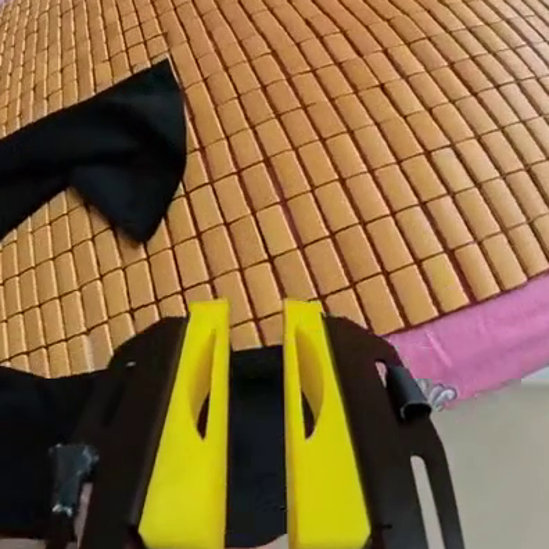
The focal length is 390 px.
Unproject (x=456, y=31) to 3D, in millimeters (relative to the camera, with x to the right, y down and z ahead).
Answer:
(145, -194, 258)

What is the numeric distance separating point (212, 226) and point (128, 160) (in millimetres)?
96

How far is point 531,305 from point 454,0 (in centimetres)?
26.3

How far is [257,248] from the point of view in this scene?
0.232 m

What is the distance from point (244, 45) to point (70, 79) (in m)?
0.182

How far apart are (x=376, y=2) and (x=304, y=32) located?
73 millimetres

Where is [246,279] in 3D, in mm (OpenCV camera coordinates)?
(-17, 3, 228)

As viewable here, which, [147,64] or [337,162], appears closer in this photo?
[337,162]

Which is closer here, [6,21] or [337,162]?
[337,162]

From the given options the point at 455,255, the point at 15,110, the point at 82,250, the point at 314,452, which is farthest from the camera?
the point at 15,110

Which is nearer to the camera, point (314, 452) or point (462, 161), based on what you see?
point (314, 452)

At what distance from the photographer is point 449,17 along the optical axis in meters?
0.264

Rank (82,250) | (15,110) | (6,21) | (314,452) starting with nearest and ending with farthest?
(314,452), (82,250), (15,110), (6,21)

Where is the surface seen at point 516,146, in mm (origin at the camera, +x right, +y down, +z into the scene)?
(158, -86, 221)

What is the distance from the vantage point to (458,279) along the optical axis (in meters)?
0.203

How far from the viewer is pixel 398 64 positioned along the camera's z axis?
0.842 feet

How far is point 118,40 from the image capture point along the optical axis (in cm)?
33.0

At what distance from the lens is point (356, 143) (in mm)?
242

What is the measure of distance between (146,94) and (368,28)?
0.606ft

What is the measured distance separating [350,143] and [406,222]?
0.213 ft

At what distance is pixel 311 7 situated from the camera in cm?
29.3

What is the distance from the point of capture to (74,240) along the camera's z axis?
0.864 ft

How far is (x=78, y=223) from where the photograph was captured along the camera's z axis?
0.267 m
